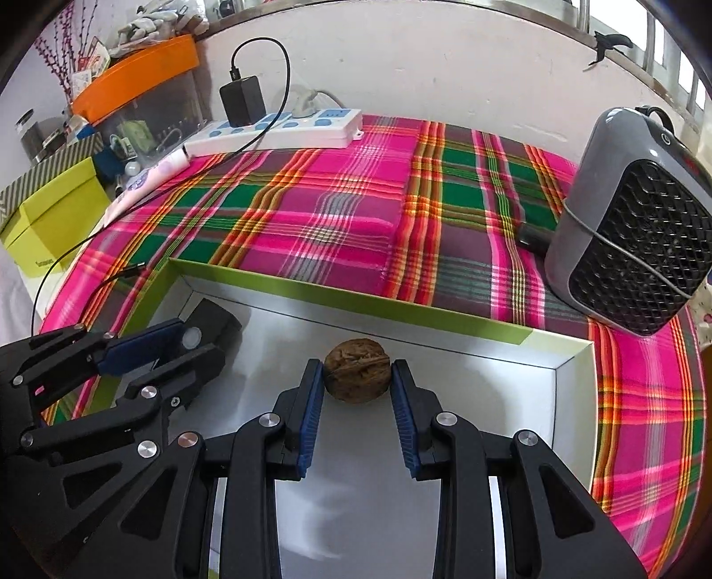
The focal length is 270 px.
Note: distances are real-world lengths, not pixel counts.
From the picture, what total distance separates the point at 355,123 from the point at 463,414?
12.08 inches

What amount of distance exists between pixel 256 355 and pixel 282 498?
7.7 centimetres

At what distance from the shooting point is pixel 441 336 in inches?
4.94

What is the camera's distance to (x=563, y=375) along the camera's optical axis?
110 mm

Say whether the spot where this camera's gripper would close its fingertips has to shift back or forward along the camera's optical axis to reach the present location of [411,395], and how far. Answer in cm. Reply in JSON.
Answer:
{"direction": "back", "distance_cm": 3.7}

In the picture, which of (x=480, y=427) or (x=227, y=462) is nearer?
(x=227, y=462)

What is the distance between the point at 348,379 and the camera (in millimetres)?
110

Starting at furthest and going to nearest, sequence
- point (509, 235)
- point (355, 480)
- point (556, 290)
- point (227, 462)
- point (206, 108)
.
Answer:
point (206, 108) → point (509, 235) → point (556, 290) → point (355, 480) → point (227, 462)

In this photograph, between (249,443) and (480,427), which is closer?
(249,443)

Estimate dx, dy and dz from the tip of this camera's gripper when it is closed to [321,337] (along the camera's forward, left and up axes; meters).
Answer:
(0.014, 0.018, 0.016)

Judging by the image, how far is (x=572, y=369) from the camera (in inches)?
4.03

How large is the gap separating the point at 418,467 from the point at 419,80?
452 millimetres

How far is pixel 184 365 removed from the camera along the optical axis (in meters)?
0.10

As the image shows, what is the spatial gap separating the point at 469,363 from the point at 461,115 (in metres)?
0.39

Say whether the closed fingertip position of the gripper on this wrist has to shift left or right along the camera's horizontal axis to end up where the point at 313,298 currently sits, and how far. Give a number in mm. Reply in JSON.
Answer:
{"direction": "left", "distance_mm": 21}

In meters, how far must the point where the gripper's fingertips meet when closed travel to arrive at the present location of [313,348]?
0.03

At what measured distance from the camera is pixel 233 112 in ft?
0.88

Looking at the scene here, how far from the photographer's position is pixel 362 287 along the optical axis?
0.532 feet

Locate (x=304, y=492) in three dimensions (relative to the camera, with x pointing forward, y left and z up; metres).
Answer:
(0.101, 0.023, -0.089)

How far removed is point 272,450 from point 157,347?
0.10 m

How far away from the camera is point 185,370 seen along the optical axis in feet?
0.34

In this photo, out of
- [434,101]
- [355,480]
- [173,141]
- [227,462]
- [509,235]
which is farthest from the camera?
[173,141]

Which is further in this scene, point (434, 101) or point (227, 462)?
point (434, 101)

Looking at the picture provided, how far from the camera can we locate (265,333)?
0.482 ft

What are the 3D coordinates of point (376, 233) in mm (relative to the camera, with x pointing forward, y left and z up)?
(186, -15, 45)

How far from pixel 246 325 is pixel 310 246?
0.07 meters

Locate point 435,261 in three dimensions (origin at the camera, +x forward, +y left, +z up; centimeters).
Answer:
(16.9, -5.2, 2.4)
